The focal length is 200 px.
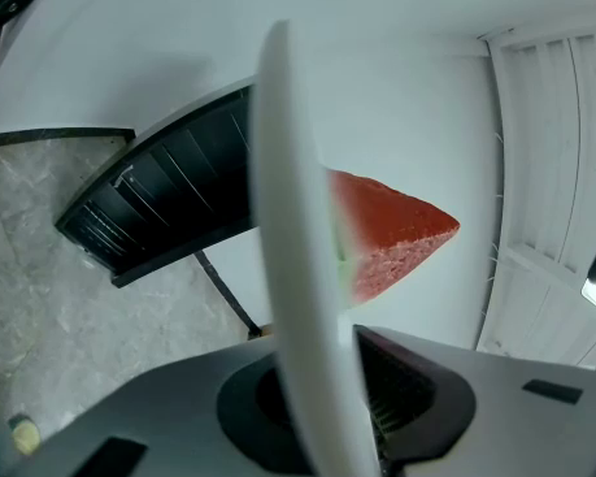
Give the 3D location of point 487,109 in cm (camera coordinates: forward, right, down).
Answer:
(93.6, 150.1, -106.9)

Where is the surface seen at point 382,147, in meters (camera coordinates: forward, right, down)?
(1.136, 0.543, -0.610)

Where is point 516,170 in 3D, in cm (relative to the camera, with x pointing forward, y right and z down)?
(103.3, 193.9, -60.5)

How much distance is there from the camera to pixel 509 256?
52.92 inches

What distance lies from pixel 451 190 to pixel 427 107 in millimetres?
689

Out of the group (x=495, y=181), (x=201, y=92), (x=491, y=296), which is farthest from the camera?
(x=491, y=296)

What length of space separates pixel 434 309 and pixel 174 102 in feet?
9.175

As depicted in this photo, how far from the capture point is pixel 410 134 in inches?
42.81

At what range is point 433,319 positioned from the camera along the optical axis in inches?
72.50

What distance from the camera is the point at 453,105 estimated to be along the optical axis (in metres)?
0.968

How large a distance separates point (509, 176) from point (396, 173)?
1.222 m

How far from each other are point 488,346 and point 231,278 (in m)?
3.628

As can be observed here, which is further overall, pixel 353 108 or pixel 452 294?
pixel 452 294

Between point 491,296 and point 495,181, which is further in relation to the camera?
point 491,296

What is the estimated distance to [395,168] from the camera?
1.190 meters

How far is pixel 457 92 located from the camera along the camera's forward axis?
0.921m

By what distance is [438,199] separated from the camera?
1274mm

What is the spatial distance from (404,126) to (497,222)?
58.47 inches

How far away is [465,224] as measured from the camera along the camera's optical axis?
4.462 feet

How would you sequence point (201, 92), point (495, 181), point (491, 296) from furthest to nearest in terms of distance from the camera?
point (491, 296) > point (495, 181) > point (201, 92)

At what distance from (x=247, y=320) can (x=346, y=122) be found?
6.032ft

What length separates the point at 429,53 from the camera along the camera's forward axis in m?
0.820

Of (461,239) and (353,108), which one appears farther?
(461,239)
